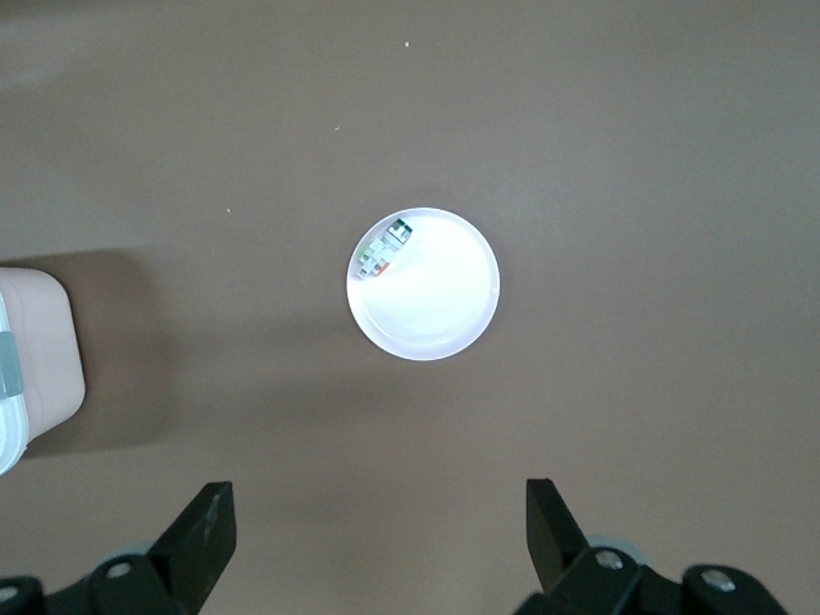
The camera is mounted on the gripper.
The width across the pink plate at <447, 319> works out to 0.186 m.
